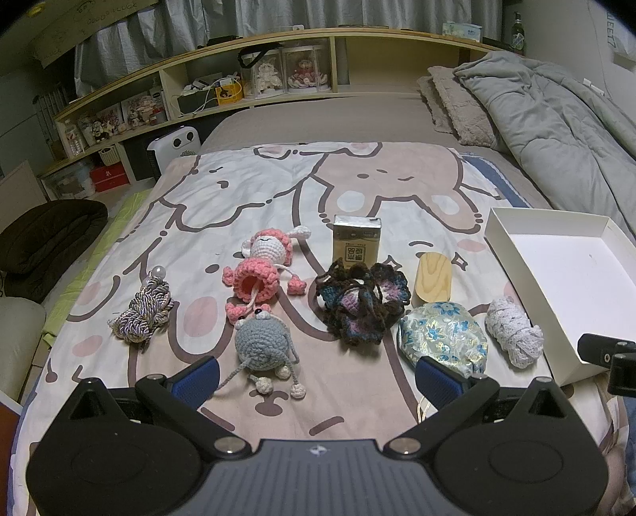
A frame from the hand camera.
Estimate the real-world distance between the grey crochet doll near (262, 341) and the wooden shelf near (278, 76).
Answer: 48.5 inches.
i need the depth for the gold carton near (357, 243)
Answer: 13.2 inches.
depth from camera for the grey crochet doll near (262, 341)
Answer: 9.9 inches.
What's the camera depth reading for the floral pouch near (443, 337)?
Answer: 10.5 inches.
Looking at this photo, what's the depth of the spot at pixel (156, 292)?
Answer: 12.4 inches.
How far away from the viewer does the dark crochet flower near (363, 302) sit?
Answer: 10.9 inches.
Figure out whether the wooden shelf near (278, 76) or the spot at pixel (190, 172) is nearer the camera.
Answer: The spot at pixel (190, 172).
